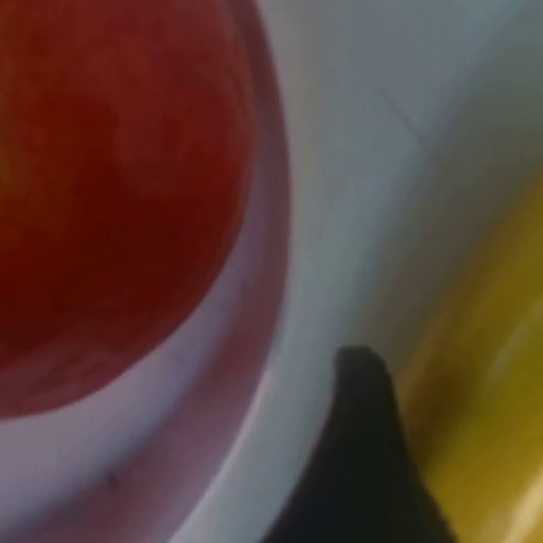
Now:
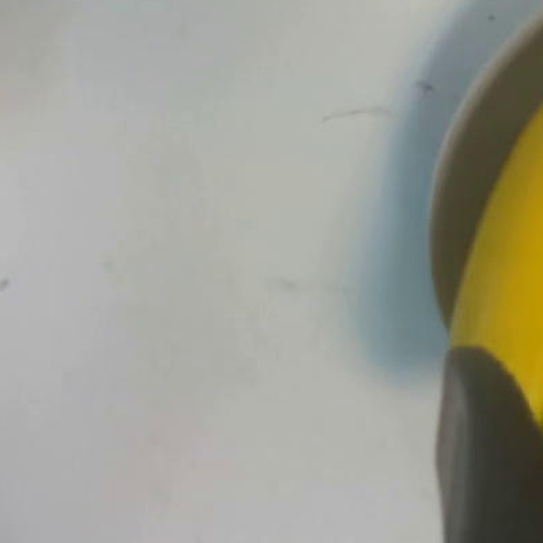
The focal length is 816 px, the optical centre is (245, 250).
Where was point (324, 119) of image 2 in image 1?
out of view
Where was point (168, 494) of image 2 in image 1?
out of view
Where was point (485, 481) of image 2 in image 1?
on the gripper
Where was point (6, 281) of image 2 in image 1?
out of view
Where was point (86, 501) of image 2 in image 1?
out of view
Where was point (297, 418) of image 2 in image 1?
out of view
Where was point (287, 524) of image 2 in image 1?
out of view
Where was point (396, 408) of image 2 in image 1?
out of view
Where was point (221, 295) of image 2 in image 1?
out of view
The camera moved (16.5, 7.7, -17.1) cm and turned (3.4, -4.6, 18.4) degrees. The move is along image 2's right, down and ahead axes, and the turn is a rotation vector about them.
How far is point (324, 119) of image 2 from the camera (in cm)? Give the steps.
Same point in image 1: out of view, so can't triangulate
Depth by eye ≈ 29.8 cm
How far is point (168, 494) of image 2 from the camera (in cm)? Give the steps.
Same point in image 1: out of view, so can't triangulate
Depth by eye ≈ 33.7 cm
